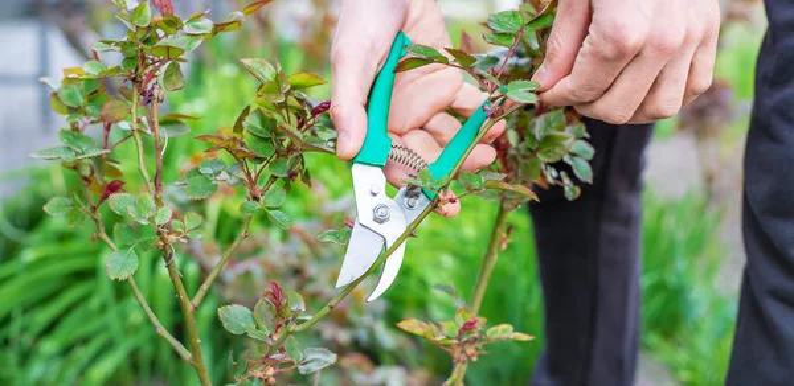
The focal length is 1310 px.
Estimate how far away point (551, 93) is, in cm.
92.2
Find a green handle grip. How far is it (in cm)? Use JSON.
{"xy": [381, 109], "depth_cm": 94.6}
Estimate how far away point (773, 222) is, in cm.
101.0
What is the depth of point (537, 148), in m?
0.978
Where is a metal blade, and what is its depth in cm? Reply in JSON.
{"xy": [359, 254], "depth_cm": 91.0}
